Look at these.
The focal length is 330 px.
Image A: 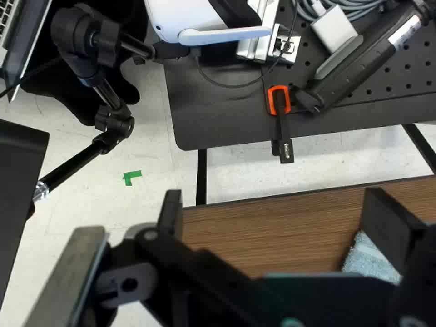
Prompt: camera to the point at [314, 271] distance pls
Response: 0.530 m

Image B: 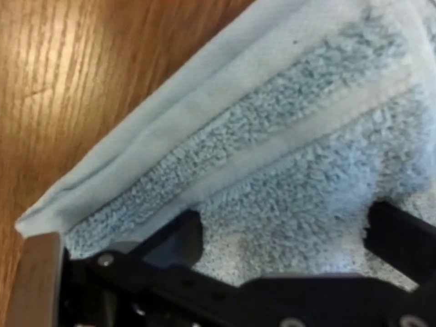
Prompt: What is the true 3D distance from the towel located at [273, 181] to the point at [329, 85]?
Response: 0.042 m

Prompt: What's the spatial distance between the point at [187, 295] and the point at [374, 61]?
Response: 0.097 m

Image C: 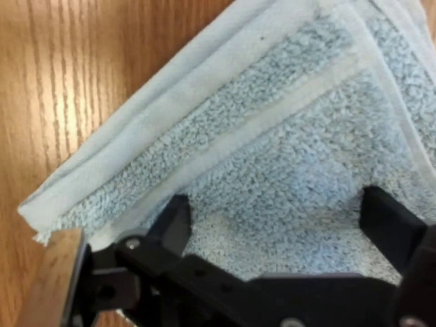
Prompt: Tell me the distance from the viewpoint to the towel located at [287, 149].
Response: 0.141 m

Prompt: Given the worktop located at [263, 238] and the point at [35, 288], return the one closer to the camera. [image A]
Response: the worktop located at [263, 238]

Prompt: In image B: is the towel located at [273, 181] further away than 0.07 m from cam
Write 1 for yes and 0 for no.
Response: 1

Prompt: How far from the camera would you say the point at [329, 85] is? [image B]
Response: 0.119 m

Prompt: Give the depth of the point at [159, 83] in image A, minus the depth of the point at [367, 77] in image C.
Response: 1.096 m

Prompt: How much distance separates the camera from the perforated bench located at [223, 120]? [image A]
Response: 0.494 m

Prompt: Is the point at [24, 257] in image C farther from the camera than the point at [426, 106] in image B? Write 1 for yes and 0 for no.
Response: 1

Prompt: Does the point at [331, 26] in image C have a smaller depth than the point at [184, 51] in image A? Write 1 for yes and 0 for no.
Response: 1

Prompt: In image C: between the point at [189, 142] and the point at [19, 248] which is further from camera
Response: the point at [19, 248]

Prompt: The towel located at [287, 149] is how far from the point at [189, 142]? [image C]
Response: 0.041 m

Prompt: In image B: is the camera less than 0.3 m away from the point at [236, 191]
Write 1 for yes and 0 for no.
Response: 1

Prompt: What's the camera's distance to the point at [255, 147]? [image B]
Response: 0.130 m

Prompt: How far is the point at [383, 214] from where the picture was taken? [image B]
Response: 0.132 m

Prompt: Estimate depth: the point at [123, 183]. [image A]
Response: 1.314 m

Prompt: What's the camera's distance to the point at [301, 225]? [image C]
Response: 0.154 m

